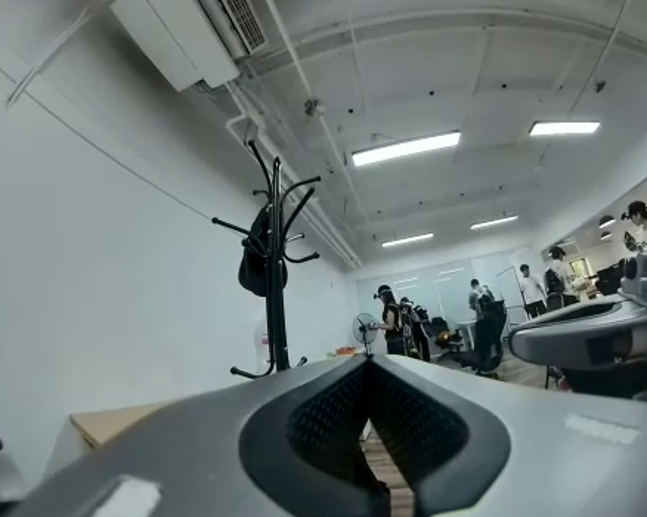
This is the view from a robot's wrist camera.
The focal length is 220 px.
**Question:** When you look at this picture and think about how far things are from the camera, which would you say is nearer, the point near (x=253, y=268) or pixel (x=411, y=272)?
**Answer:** point near (x=253, y=268)

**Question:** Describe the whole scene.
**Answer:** This is a large indoor workspace with white walls and a white ceiling fitted with exposed pipes and long bright lights. A black coat stand with a dark item hanging on it is near the left wall, and the grey and black gripper fills the bottom of the view. Further back, several people stand around near chairs and a fan.

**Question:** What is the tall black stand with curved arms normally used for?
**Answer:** Hanging coats, hats and bags.

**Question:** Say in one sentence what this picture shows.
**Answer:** A wide-angle view from a gripper shows a white-walled room with a black coat stand nearby and several people in the background.

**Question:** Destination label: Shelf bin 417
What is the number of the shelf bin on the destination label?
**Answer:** The shelf bin number is 417.

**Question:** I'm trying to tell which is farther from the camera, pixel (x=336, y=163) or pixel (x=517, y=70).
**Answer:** pixel (x=336, y=163)

